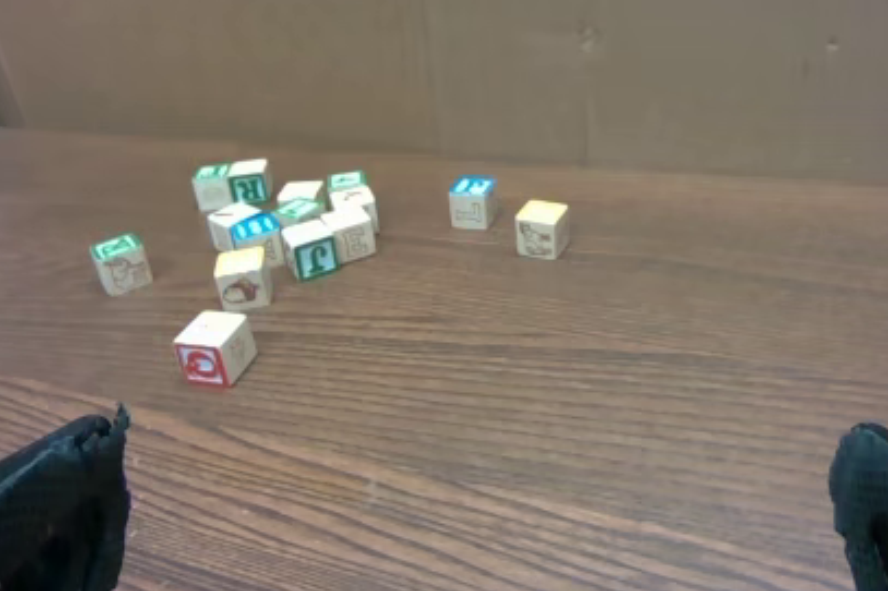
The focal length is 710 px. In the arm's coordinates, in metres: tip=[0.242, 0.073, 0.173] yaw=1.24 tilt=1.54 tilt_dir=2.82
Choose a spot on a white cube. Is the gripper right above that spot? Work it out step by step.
White cube: at (542, 219)
Where the gripper would land: below the picture
Offset right in the picture ≈ 0.018 m
Offset up in the picture ≈ 0.367 m
Picture right, in the arm's axes = (cos(yaw), sin(yaw)) = (cos(1.24), sin(1.24)) = (0.325, 0.946)
Picture up, in the arm's axes = (-sin(yaw), cos(yaw)) = (-0.946, 0.325)
Move = offset right * picture right + offset up * picture up = 0.018 * (0.325, 0.946) + 0.367 * (-0.946, 0.325) = (-0.341, 0.136) m
Target = tip + move = (0.242, 0.073) + (-0.341, 0.136) = (-0.099, 0.209) m
Distance to move = sqrt((-0.341)^2 + 0.136^2) = 0.367 m
Lined up (within 0.02 m)? 0.367 >= 0.02, so no
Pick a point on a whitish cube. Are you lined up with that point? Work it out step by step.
Whitish cube: at (243, 273)
Where the gripper would land: below the picture
Offset right in the picture ≈ -0.178 m
Offset up in the picture ≈ 0.319 m
Picture right, in the arm's axes = (cos(yaw), sin(yaw)) = (cos(1.24), sin(1.24)) = (0.325, 0.946)
Picture up, in the arm's axes = (-sin(yaw), cos(yaw)) = (-0.946, 0.325)
Move = offset right * picture right + offset up * picture up = -0.178 * (0.325, 0.946) + 0.319 * (-0.946, 0.325) = (-0.360, -0.065) m
Target = tip + move = (0.242, 0.073) + (-0.360, -0.065) = (-0.118, 0.008) m
Distance to move = sqrt((-0.360)^2 + (-0.065)^2) = 0.366 m
Lined up (within 0.02 m)? 0.366 >= 0.02, so no
